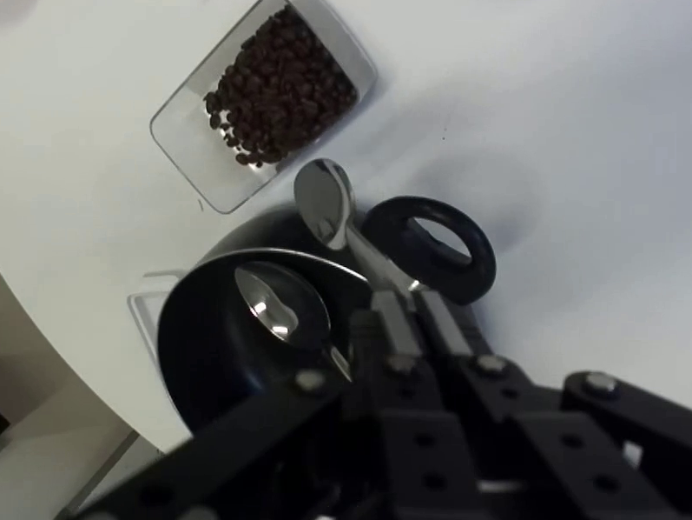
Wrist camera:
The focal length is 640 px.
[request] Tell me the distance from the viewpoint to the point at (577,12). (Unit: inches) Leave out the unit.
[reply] 15.5
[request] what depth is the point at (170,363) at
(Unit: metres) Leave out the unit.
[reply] 0.513
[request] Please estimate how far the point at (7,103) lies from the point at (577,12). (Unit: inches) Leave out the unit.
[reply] 19.3
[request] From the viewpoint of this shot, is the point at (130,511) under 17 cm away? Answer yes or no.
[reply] yes
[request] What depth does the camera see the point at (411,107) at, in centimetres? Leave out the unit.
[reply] 45.2
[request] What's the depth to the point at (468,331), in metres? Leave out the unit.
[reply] 0.151
